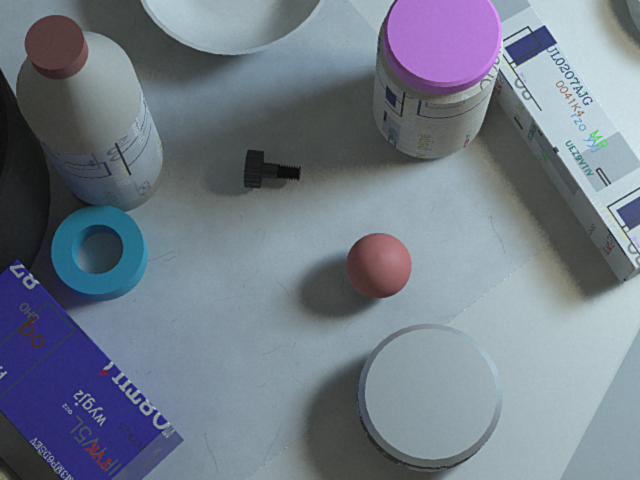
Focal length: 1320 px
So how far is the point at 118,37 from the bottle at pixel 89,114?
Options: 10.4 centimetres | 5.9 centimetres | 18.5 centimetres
18.5 centimetres
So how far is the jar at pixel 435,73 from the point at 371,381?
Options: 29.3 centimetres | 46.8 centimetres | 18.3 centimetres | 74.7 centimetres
18.3 centimetres
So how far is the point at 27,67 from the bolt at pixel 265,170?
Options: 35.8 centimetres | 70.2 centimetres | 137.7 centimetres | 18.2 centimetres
18.2 centimetres
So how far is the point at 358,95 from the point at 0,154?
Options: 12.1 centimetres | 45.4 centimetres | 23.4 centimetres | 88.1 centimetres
23.4 centimetres
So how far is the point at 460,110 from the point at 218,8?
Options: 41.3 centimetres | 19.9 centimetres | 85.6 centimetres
19.9 centimetres
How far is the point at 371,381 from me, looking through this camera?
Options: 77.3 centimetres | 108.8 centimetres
77.3 centimetres
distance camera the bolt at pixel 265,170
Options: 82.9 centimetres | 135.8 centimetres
82.9 centimetres
